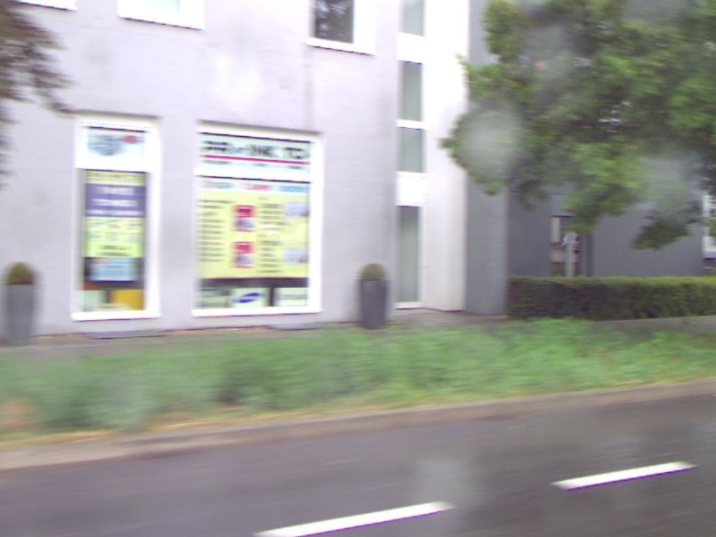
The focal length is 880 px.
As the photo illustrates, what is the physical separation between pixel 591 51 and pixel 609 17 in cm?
138

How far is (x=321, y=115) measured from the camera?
14.4 metres

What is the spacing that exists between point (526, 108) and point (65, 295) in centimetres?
680

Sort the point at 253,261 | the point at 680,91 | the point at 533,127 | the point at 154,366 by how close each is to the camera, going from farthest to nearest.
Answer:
the point at 253,261 → the point at 533,127 → the point at 680,91 → the point at 154,366

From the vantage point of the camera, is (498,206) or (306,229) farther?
(498,206)

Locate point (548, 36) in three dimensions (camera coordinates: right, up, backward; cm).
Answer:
(251, 298, -1185)

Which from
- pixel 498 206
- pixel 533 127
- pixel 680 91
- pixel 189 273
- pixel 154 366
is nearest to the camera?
pixel 154 366

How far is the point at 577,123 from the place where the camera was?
12939 mm

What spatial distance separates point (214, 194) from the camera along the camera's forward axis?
13.5 m

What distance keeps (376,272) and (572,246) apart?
7.86 metres

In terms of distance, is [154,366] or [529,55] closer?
[154,366]

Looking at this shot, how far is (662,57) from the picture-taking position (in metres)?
9.96

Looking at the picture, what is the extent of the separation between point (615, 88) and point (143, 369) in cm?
693

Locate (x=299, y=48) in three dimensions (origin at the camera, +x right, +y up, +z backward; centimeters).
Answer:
(-98, 344, -1409)

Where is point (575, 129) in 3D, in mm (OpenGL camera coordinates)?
(2690, 1683, -11243)

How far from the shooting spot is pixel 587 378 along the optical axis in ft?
26.6

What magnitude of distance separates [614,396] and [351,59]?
8.41 meters

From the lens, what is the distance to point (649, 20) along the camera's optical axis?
10261mm

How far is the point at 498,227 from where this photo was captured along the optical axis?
1721 centimetres

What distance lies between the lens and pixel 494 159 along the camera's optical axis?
38.6 ft

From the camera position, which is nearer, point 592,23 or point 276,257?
point 592,23

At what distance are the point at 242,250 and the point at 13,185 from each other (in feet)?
12.5

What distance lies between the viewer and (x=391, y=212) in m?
15.4
